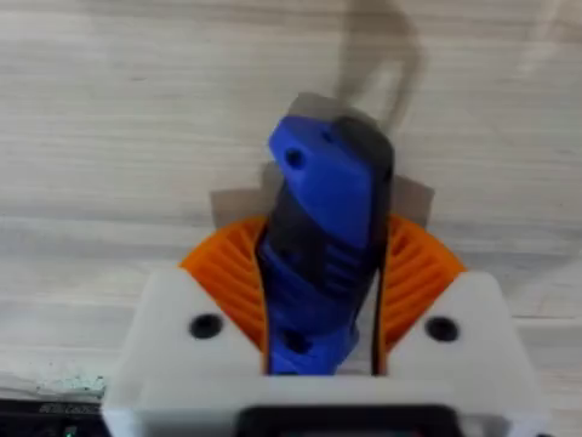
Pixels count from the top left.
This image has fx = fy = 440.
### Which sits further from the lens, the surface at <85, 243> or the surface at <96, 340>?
The surface at <96, 340>

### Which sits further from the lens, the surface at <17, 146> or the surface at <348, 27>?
The surface at <17, 146>

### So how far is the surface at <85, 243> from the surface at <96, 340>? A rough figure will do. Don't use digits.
Seven centimetres

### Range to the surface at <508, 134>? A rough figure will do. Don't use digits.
Seventeen centimetres

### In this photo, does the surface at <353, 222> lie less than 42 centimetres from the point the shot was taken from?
Yes

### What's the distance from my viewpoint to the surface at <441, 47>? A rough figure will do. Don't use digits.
Fifteen centimetres

